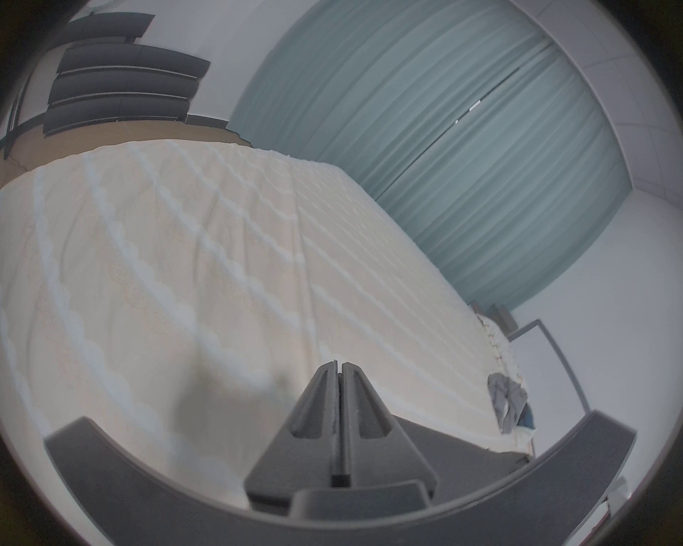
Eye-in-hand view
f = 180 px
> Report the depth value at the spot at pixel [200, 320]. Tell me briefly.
5.1 in or so.
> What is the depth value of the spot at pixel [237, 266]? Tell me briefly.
Depth: 7.3 in.
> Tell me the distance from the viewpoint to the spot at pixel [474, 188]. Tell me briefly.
Around 43.1 in.
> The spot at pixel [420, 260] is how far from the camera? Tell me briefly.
I'd estimate 34.4 in.
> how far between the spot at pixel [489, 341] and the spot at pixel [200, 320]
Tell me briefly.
Around 60.2 in.
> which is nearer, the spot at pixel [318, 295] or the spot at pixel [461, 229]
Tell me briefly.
The nearer one is the spot at pixel [318, 295].
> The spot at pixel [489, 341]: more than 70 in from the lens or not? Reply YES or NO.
NO.
